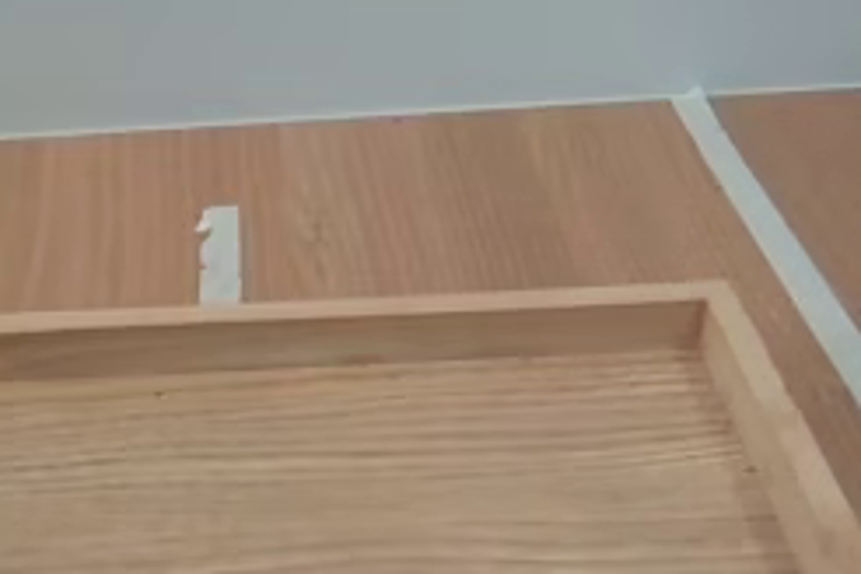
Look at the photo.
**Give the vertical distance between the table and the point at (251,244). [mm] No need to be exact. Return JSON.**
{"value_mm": 0}

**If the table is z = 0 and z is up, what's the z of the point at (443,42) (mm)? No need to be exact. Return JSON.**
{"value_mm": 25}

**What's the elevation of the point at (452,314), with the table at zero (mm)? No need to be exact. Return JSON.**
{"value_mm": 23}

